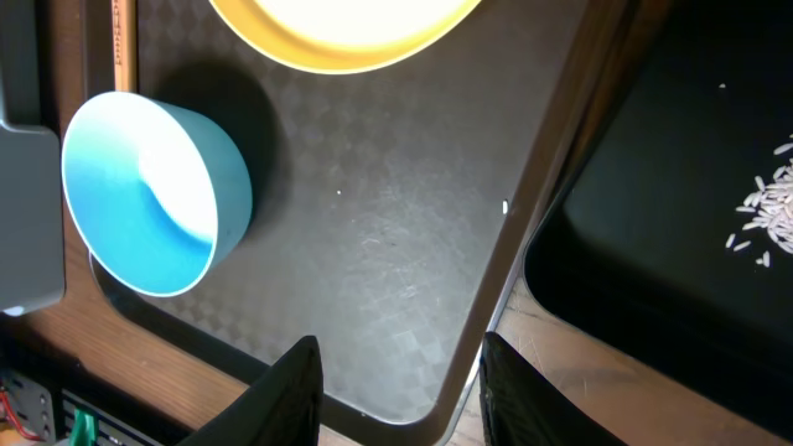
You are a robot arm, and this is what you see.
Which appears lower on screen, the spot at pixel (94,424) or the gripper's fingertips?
the spot at pixel (94,424)
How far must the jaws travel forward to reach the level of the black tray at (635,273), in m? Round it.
0.10
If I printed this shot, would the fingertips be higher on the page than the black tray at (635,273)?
no
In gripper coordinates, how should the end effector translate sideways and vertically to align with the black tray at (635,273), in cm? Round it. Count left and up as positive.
(-12, -3)
